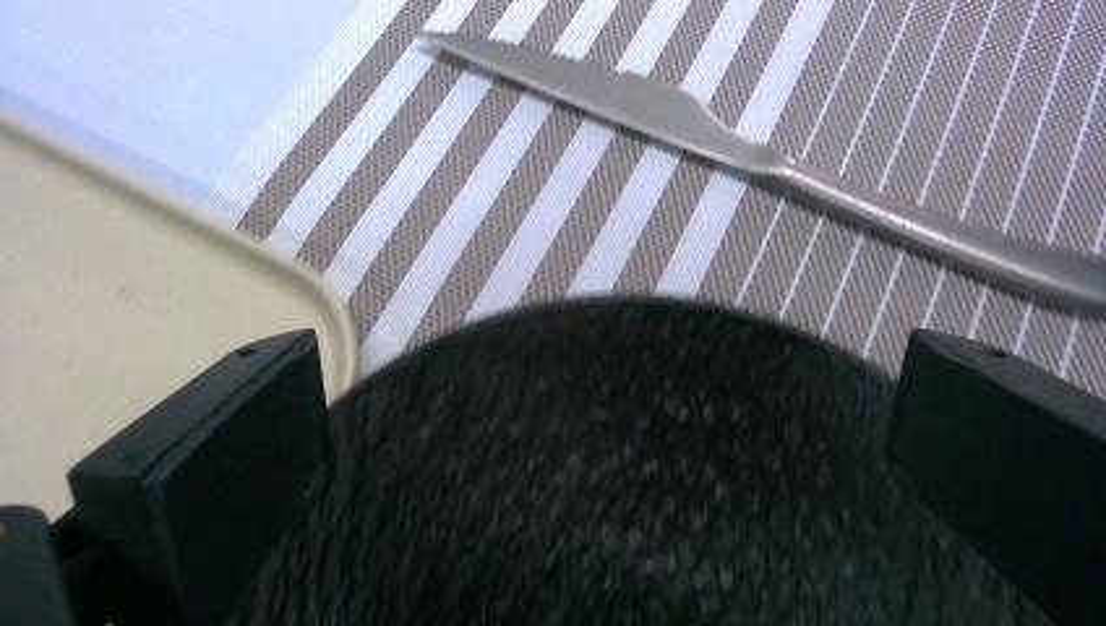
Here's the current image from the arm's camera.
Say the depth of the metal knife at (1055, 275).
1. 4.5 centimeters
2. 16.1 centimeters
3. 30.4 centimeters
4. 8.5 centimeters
2
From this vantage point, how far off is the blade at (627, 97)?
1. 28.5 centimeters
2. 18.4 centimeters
2
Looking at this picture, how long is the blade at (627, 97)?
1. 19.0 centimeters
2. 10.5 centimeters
2
